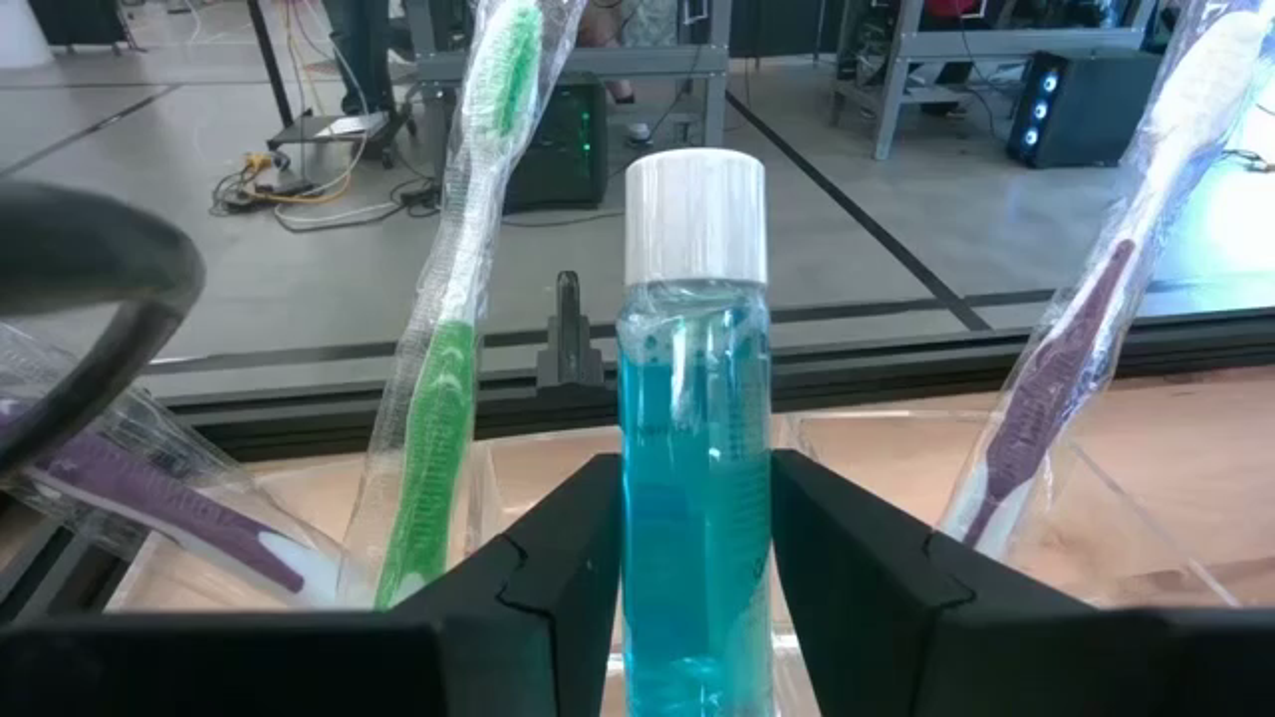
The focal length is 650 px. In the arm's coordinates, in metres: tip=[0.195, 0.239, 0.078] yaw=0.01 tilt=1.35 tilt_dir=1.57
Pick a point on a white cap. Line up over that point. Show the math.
White cap: at (696, 220)
Where the gripper would land: (701, 476)
Offset right in the picture ≈ -0.004 m
Offset up in the picture ≈ 0.008 m
Picture right, in the arm's axes = (cos(yaw), sin(yaw)) = (cos(0.01), sin(0.01)) = (1.000, 0.010)
Picture up, in the arm's axes = (-sin(yaw), cos(yaw)) = (-0.010, 1.000)
Move = offset right * picture right + offset up * picture up = -0.004 * (1.000, 0.010) + 0.008 * (-0.010, 1.000) = (-0.004, 0.008) m
Target = tip + move = (0.195, 0.239) + (-0.004, 0.008) = (0.191, 0.247) m
Length of the move = sqrt((-0.004)^2 + 0.008^2) = 0.009 m
Lined up already (within 0.02 m)? 0.009 < 0.02, so yes
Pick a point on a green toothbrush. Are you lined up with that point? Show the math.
Green toothbrush: at (455, 339)
Where the gripper would land: (701, 476)
Offset right in the picture ≈ -0.047 m
Offset up in the picture ≈ 0.026 m
Picture right, in the arm's axes = (cos(yaw), sin(yaw)) = (cos(0.01), sin(0.01)) = (1.000, 0.010)
Picture up, in the arm's axes = (-sin(yaw), cos(yaw)) = (-0.010, 1.000)
Move = offset right * picture right + offset up * picture up = -0.047 * (1.000, 0.010) + 0.026 * (-0.010, 1.000) = (-0.047, 0.026) m
Target = tip + move = (0.195, 0.239) + (-0.047, 0.026) = (0.148, 0.265) m
Length of the move = sqrt((-0.047)^2 + 0.026^2) = 0.054 m
Lined up (within 0.02 m)? 0.054 >= 0.02, so no
